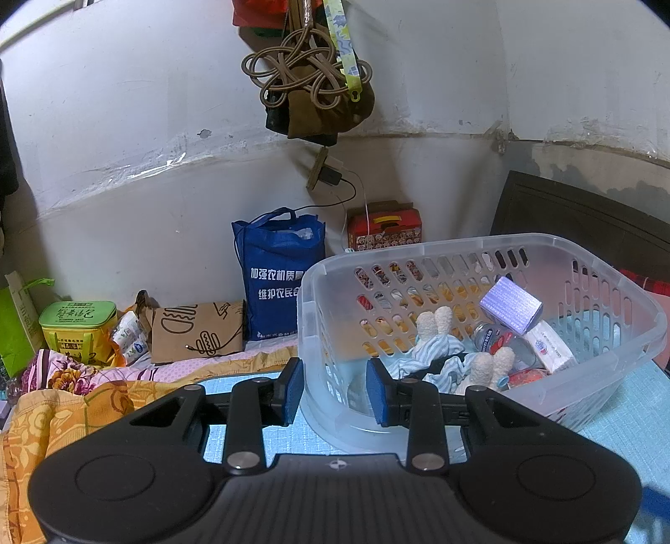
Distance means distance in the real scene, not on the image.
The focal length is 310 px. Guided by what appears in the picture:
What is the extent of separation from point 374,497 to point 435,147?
3.892 feet

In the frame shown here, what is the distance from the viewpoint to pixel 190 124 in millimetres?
731

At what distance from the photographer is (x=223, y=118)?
2.482 ft

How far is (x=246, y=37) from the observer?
0.652 m

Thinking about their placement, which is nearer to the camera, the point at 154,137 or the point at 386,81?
the point at 154,137

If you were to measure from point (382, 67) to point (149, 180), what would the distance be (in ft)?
2.723

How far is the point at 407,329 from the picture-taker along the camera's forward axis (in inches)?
11.85

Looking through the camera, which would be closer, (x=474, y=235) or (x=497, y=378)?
(x=497, y=378)

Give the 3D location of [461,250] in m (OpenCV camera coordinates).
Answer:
(0.123, -0.045, 0.284)

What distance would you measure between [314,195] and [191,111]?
0.477 m

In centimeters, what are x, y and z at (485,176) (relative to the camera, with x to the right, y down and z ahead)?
(63.5, -50.8, 113.3)

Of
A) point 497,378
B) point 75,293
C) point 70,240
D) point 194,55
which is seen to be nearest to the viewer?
point 497,378

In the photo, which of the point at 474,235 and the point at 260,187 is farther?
the point at 474,235

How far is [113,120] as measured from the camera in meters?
0.629

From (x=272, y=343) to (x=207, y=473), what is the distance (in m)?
0.884

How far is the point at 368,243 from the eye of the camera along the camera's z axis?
1.037 meters

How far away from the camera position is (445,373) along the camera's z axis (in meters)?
0.230

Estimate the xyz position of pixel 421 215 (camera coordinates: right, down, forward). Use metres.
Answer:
(0.329, -0.310, 1.119)

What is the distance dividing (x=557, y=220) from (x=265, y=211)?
1.038 m

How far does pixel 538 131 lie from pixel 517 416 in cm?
135.4

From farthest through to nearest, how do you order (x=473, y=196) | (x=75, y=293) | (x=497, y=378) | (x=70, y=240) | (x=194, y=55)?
1. (x=473, y=196)
2. (x=75, y=293)
3. (x=70, y=240)
4. (x=194, y=55)
5. (x=497, y=378)

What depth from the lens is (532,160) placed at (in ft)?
3.318

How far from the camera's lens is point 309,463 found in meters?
0.060
